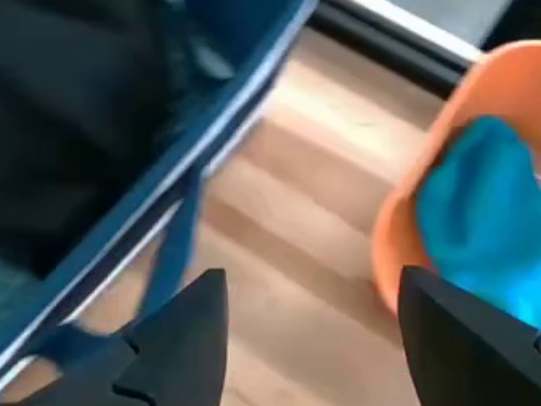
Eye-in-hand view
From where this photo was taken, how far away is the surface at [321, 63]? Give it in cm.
about 32.1 cm

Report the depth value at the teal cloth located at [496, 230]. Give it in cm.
about 27.2 cm

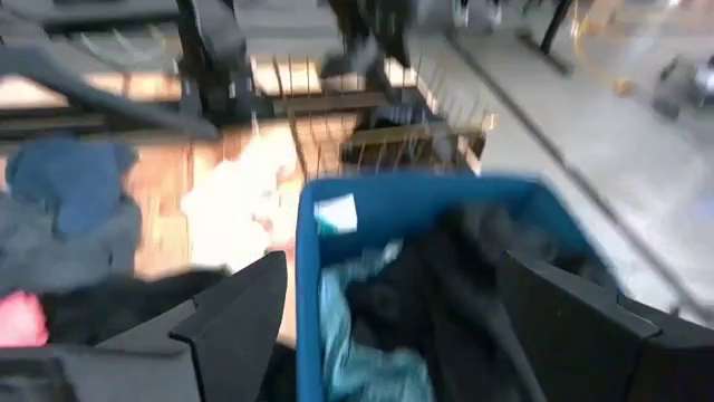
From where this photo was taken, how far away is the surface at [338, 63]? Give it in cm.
about 39.9 cm

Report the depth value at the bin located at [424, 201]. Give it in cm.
about 41.5 cm

